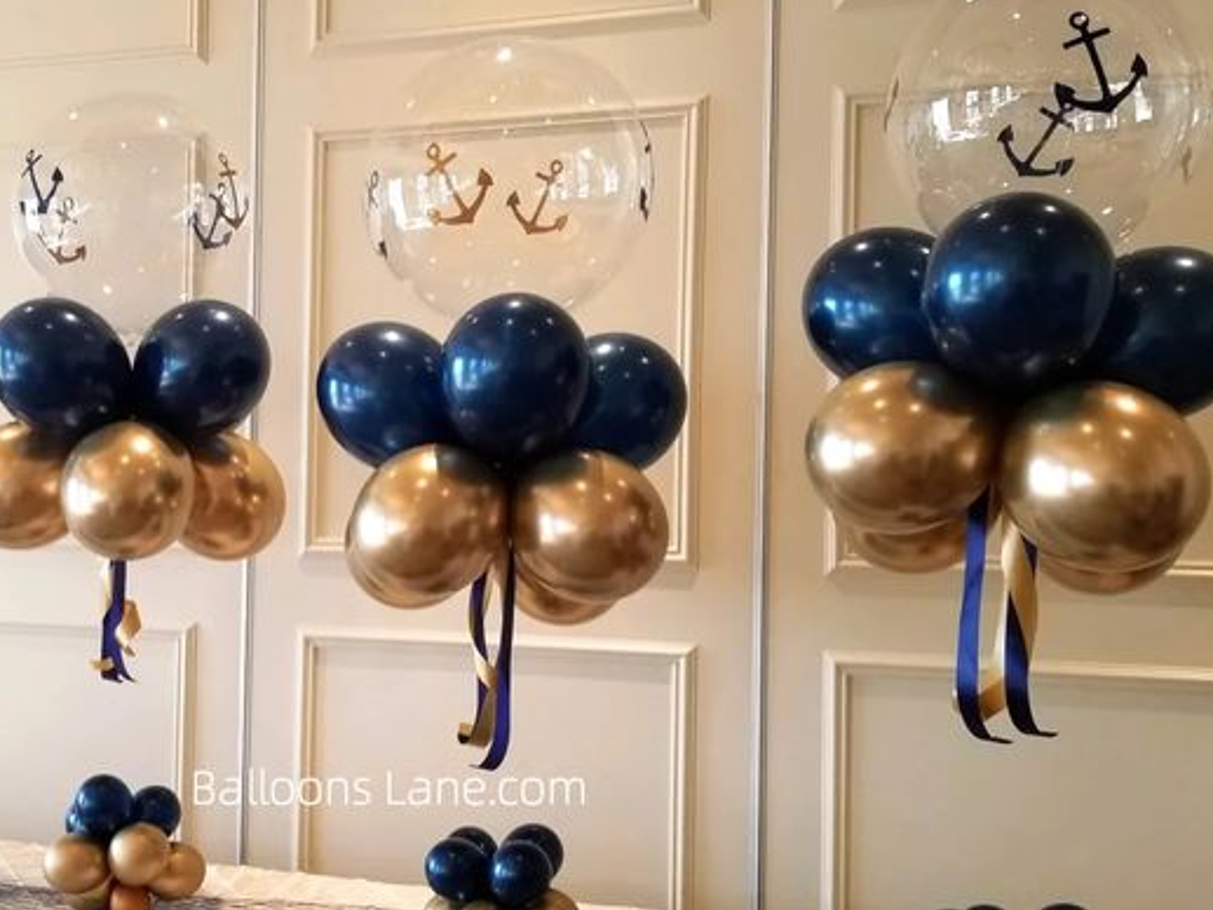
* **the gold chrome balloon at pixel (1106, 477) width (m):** 0.3
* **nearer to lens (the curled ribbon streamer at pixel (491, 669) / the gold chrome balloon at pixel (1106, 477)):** gold chrome balloon
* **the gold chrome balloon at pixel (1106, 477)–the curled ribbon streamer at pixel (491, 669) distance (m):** 1.0
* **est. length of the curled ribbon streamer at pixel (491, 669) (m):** 0.4
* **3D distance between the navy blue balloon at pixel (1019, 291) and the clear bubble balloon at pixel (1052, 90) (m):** 0.4
